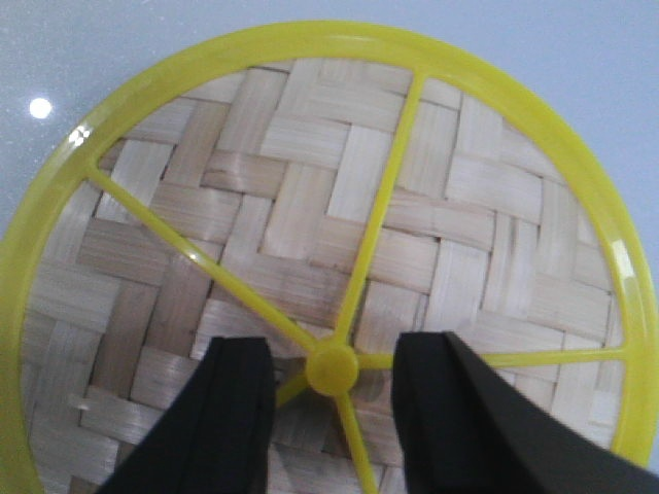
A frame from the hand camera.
Along the camera's viewing axis, pixel x=162, y=466 is 7 centimeters out.
Along the camera's viewing axis, pixel x=645, y=207 is 19 centimeters out.
Along the camera's viewing axis, pixel x=470, y=321 is 15 centimeters out.
Along the camera's viewing axis, pixel x=441, y=436 is 8 centimeters out.
Along the camera's viewing axis, pixel x=40, y=418 is 15 centimeters out.
Along the camera's viewing axis, pixel x=460, y=467 is 8 centimeters out.
